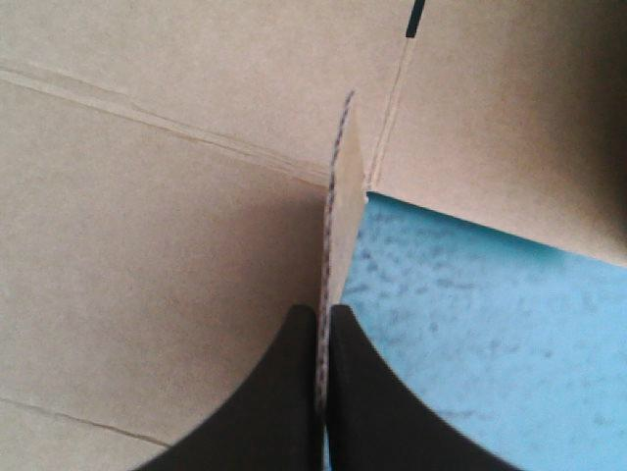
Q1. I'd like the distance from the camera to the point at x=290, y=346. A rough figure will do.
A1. 10 centimeters

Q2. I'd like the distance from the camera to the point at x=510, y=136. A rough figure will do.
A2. 20 centimeters

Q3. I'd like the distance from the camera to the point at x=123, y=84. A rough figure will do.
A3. 18 centimeters

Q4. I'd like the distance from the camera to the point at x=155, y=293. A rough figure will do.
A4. 18 centimeters

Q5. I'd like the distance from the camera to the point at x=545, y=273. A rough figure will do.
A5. 20 centimeters

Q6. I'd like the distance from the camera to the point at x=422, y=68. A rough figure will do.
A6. 20 centimeters

